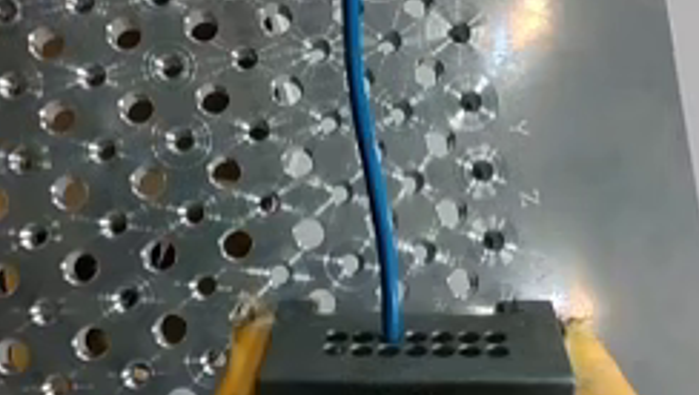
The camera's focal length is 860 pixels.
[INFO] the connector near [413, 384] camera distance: 10.6 centimetres
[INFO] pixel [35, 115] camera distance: 23.3 centimetres
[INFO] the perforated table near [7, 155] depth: 23.2 centimetres
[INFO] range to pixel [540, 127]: 24.3 centimetres
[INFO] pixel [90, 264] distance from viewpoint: 23.2 centimetres
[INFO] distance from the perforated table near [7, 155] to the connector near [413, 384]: 16.2 centimetres
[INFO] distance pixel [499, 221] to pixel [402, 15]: 6.4 centimetres
